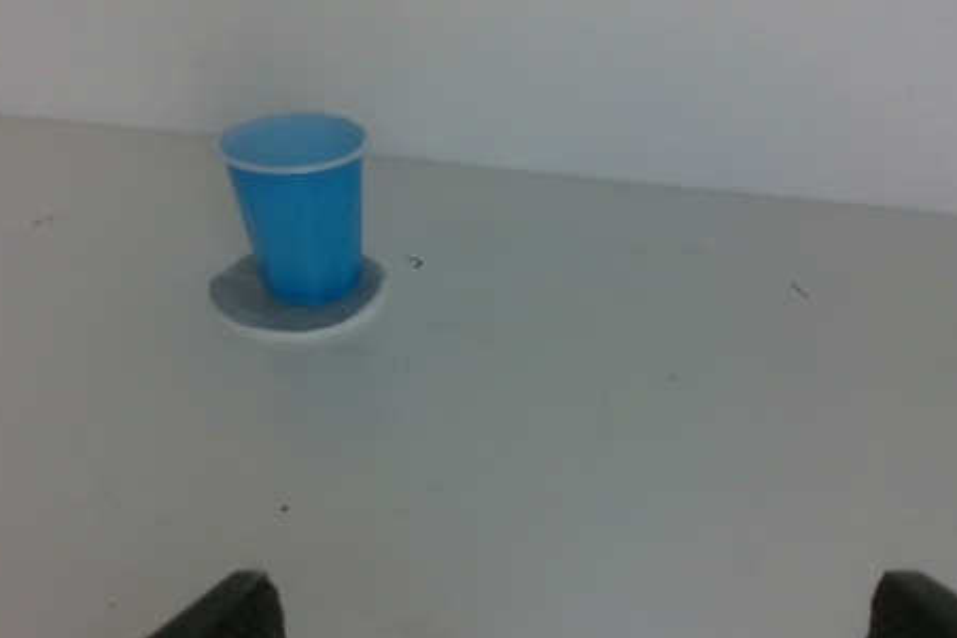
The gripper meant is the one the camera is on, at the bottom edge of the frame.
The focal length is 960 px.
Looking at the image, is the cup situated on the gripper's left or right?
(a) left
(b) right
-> (a)
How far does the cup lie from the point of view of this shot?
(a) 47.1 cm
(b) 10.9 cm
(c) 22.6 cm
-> (a)
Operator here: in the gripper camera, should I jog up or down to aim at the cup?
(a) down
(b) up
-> (b)
